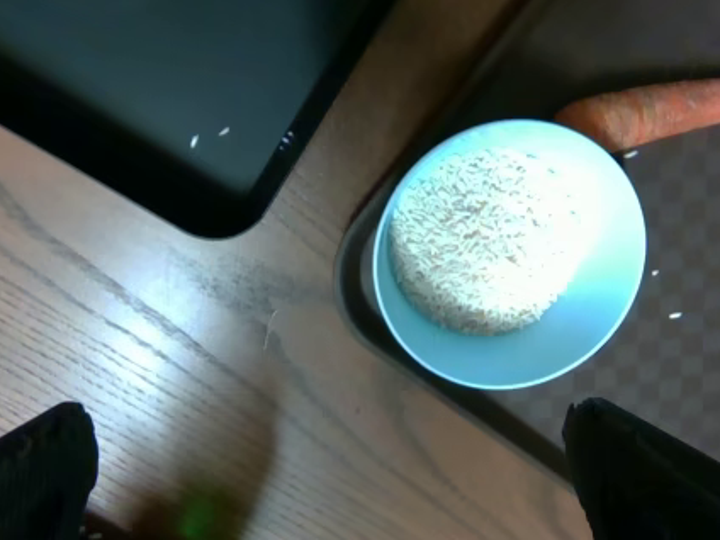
Input: In this wrist-cam shot, is the black tray at (671, 4) on the left or the right side of the fingers?
Output: Right.
Input: How far would my fingertips travel in a straight line to get to the light-blue cup at (513, 360)?
Output: Roughly 19.2 cm.
Input: If we only count the gripper's forward direction, how far is the black tray at (671, 4) from the fingertips?
Output: Roughly 21.5 cm.
Input: How much higher or lower than the tool line is the black tray at (671, 4), as seen by the wrist camera?
Output: 5.6 cm up.
